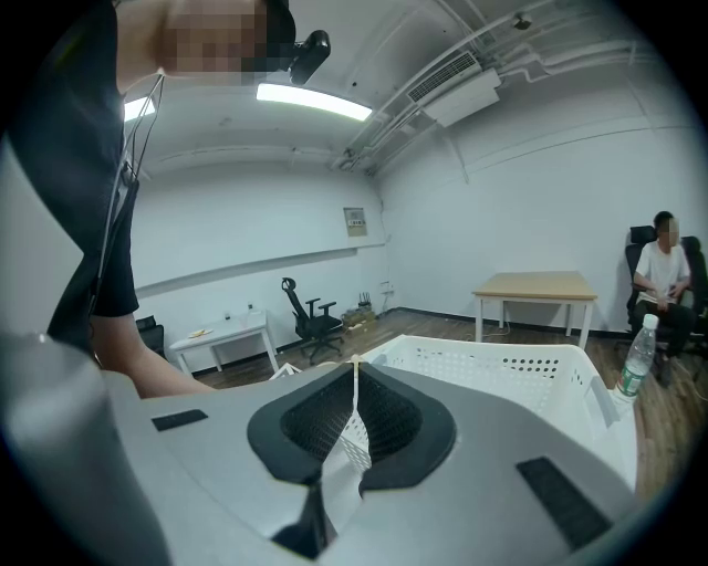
Of the two, the spot at pixel <259, 241> and the spot at pixel <315, 244>, the one nearest the camera is the spot at pixel <259, 241>.
Measured from the camera, the spot at pixel <408, 395> is 0.07 m away.
The range from the camera to the spot at pixel <202, 282> is 1.91 m.
